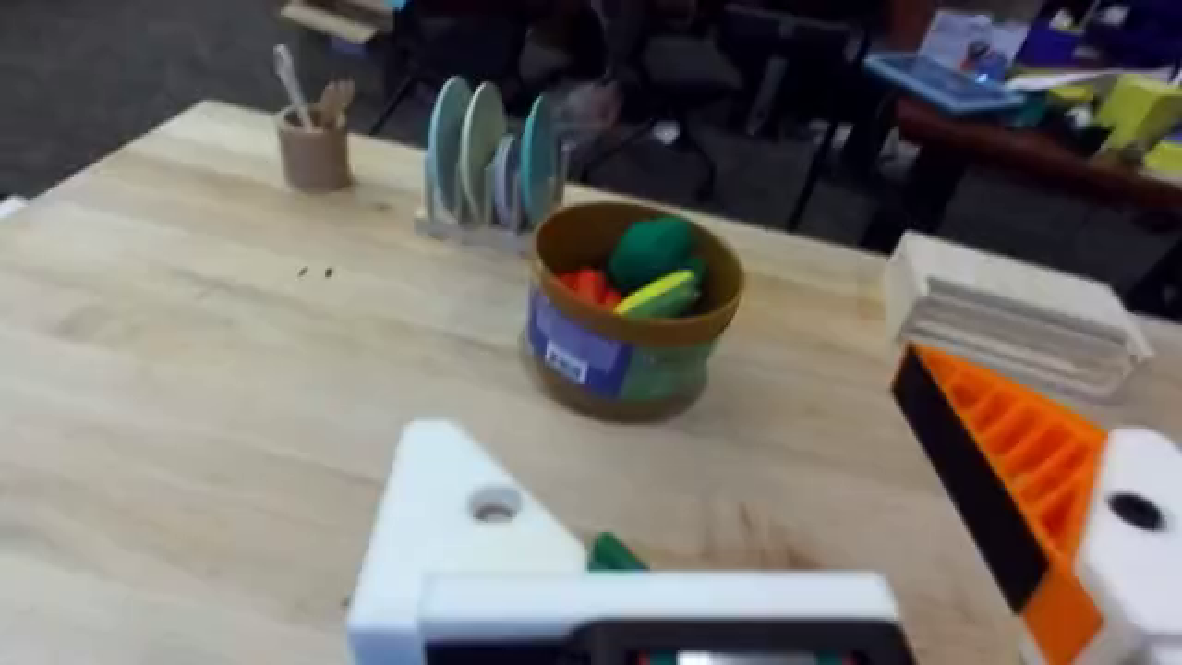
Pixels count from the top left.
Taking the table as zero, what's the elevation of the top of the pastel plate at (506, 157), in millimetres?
It reaches 82 mm.
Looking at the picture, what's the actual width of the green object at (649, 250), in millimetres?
About 41 mm.
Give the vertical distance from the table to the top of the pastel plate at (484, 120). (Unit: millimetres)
It reaches 116 mm.
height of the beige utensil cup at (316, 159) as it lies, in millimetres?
I'd say 54 mm.
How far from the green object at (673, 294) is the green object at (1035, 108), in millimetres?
About 1427 mm apart.
